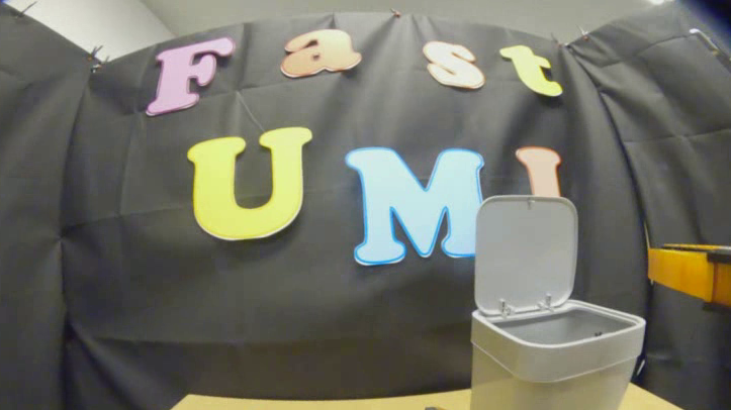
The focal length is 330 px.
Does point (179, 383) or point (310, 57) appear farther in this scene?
point (310, 57)

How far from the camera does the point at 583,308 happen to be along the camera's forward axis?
457 mm

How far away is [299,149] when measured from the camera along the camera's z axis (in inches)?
33.68

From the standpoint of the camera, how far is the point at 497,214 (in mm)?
533

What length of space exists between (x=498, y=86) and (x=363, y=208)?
61.7cm

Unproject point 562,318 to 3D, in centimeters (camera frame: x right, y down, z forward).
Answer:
(37.9, 21.5, 49.3)

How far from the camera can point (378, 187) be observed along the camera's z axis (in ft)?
2.698

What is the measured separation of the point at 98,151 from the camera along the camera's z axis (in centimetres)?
81.2

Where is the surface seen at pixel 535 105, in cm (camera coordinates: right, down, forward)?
(54.3, -39.7, 90.8)

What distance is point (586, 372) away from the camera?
0.948ft

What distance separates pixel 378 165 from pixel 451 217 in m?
0.241

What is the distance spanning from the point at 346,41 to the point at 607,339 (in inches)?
42.88

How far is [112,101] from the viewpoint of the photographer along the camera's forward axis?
86.2 cm

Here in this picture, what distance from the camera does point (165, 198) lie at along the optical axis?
798 mm

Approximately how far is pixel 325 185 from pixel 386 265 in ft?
0.926

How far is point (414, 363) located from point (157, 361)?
74.3cm

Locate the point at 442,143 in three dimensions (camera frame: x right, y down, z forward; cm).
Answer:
(21.0, -19.8, 86.6)

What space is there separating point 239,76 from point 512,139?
849 mm

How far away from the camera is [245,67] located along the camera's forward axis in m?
0.922
